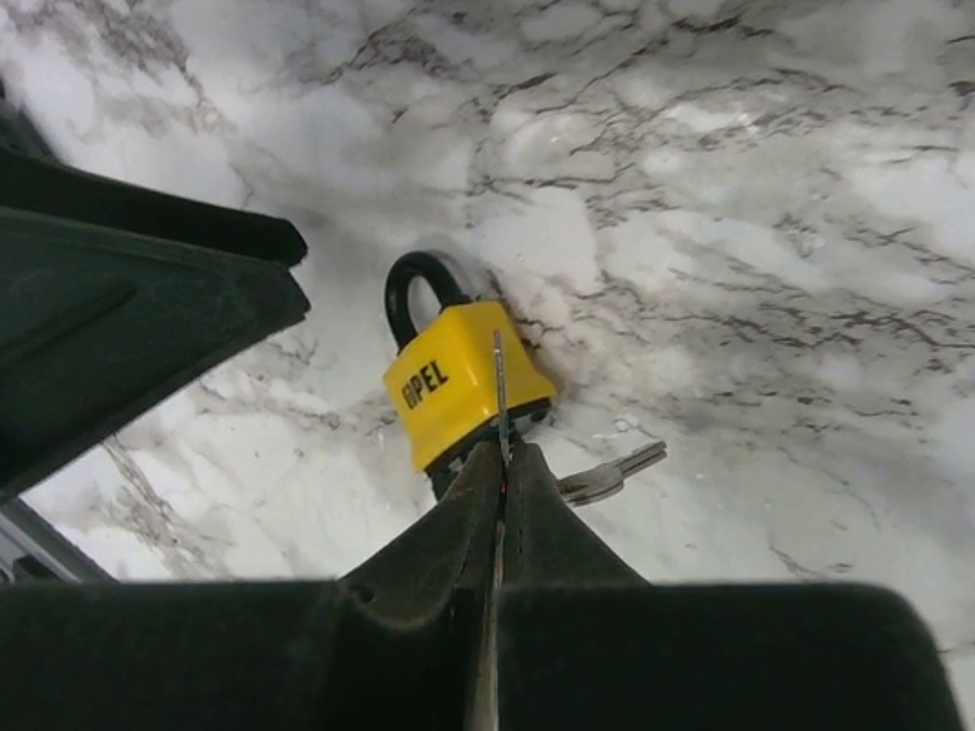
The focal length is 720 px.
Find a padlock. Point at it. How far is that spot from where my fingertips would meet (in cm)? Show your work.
Where the fingertips would meet: pixel (511, 461), depth ~ 14.9 cm
Padlock: pixel (440, 380), depth ~ 20.2 cm
Ahead = object depth - fingertip depth = 20.2 - 14.9 = 5.3 cm
Right of the fingertips ~ -2.2 cm
Down from the fingertips ~ -1.6 cm
Total distance = sqrt(ahead**2 + right**2 + down**2) = sqrt(5.3**2 + (-2.2)**2 + (-1.6)**2) = 6.0 cm
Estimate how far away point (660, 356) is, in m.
0.193
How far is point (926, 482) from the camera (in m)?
0.161
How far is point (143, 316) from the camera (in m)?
0.154
